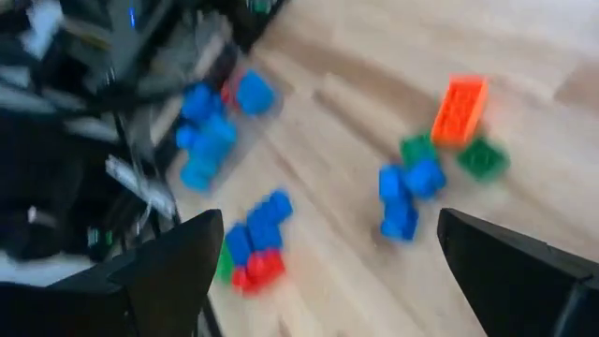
<question>Say the depth of the spot at pixel <184, 210>. Answer in m. No need to be exact. Just the number.</question>
<answer>0.56</answer>
<question>At what distance from the camera does the spot at pixel <221, 317> appear, in m? No need to be exact. Just the number.</question>
<answer>0.42</answer>
<question>Let me know the depth of the spot at pixel <479, 202>. Answer in m. No need to be exact. Just the number.</question>
<answer>0.27</answer>
<question>Not the pixel distance, the real one: how far is the spot at pixel <560, 191> from the spot at pixel <221, 317>, in m? No need to be exact. Just the number.</question>
<answer>0.41</answer>
<question>Is the spot at pixel <560, 191> or the spot at pixel <328, 294> the nearer one?</question>
<answer>spot at pixel <560, 191></answer>
<question>Give me the range from the camera to the spot at pixel <531, 179>. Answer in m. No need to be exact. Just the number.</question>
<answer>0.25</answer>
